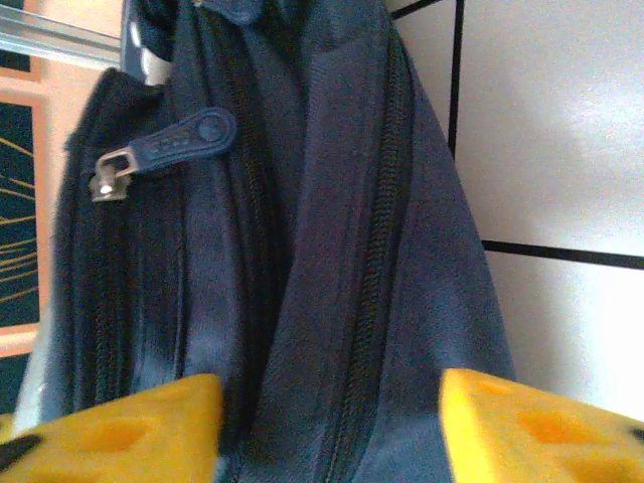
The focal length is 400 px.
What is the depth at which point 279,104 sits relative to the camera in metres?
0.13

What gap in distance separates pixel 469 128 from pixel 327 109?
7.3cm

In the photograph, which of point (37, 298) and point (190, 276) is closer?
point (190, 276)

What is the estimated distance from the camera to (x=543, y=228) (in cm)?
13.5

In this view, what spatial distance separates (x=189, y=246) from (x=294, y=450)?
59 millimetres

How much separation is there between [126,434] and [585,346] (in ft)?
0.43

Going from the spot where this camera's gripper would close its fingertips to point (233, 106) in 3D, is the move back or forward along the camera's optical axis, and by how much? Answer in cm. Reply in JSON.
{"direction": "forward", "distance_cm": 2.6}

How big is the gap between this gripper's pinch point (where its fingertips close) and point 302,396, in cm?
0.7

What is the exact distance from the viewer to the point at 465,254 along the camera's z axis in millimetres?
107

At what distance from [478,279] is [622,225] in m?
0.05

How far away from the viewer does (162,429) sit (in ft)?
0.22

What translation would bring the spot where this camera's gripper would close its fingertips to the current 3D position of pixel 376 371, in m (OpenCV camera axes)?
(0.011, -0.004, 0.003)

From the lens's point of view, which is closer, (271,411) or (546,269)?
(271,411)

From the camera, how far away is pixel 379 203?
0.337ft

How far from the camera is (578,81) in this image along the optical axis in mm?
124

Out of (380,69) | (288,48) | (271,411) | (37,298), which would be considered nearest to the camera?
(271,411)

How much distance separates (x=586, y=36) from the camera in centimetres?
12.2

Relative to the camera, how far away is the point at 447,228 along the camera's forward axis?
108 millimetres

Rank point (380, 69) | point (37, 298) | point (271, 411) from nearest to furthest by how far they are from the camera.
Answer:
point (271, 411)
point (380, 69)
point (37, 298)

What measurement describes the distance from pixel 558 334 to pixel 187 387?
119mm

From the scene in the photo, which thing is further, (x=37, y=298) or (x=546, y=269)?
(x=37, y=298)

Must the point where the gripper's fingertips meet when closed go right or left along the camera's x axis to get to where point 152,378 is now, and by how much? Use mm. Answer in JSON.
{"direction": "left", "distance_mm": 46}

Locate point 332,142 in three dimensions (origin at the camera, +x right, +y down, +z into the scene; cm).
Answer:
(0.3, -2.7, 10.5)

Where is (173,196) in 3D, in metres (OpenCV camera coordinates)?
(-0.043, -0.014, 0.114)

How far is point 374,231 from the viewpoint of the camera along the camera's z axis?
0.333 ft

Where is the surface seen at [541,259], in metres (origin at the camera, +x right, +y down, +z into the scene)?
(0.076, 0.005, 0.136)

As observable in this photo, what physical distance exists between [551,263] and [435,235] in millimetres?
54
